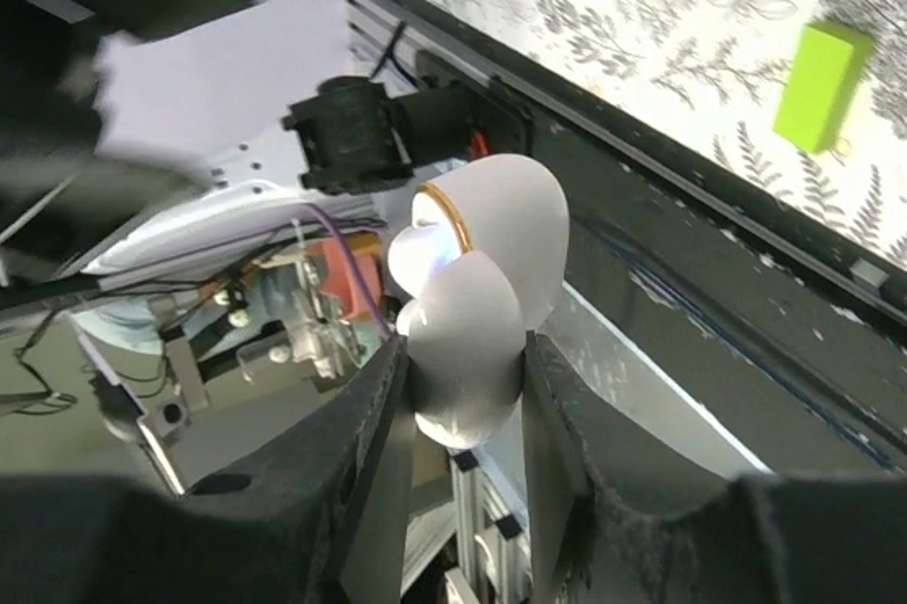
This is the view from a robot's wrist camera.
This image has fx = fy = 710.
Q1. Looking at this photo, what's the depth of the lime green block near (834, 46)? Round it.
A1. about 28 cm

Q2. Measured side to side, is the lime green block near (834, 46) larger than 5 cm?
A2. no

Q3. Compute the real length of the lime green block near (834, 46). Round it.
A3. about 5 cm

